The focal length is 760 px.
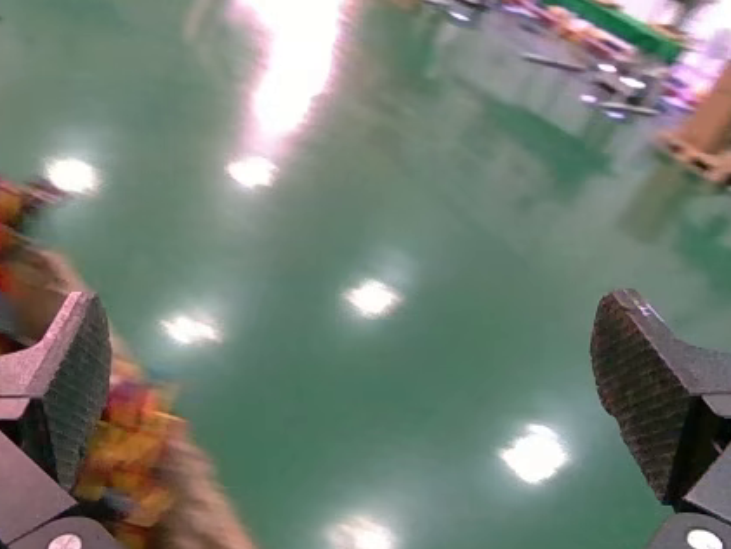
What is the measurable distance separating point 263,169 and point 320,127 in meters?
0.63

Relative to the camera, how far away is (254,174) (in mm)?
2678

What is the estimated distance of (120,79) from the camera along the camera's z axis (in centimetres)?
283.2

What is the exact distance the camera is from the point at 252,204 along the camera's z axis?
251.2cm

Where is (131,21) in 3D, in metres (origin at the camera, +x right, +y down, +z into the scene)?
(-1.070, -1.150, 3.355)

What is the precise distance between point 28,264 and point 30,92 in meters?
2.31

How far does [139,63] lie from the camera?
302.3cm

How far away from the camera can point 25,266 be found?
43.2 cm

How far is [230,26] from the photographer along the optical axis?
3859 mm

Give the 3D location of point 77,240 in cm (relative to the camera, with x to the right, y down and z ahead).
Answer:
(-77.4, -9.1, 196.6)

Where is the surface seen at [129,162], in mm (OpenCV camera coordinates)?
(-764, -361, 2382)

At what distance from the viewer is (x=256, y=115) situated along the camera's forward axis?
10.223ft

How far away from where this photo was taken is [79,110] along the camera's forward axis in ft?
8.24

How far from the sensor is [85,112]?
252.2 centimetres
